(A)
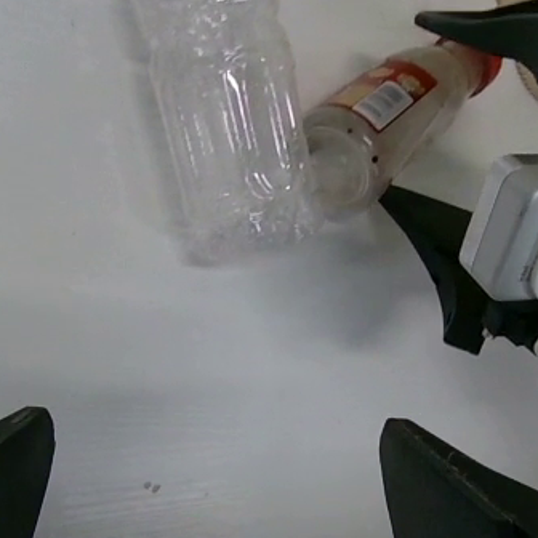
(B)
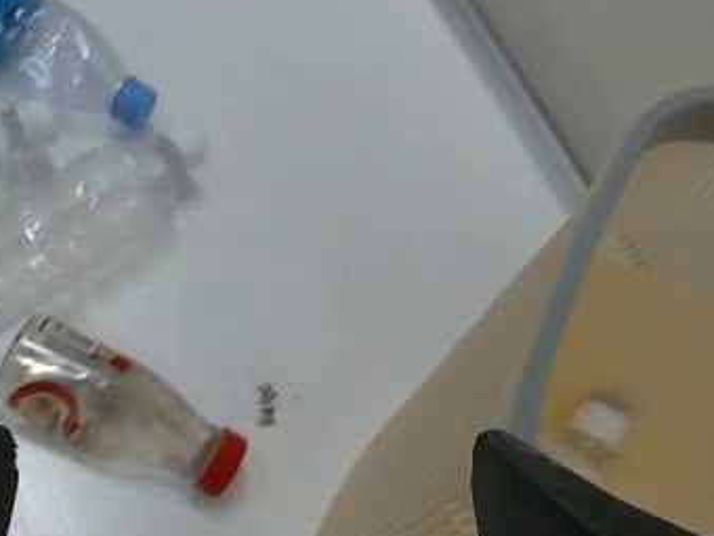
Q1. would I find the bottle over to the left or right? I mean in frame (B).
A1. Left

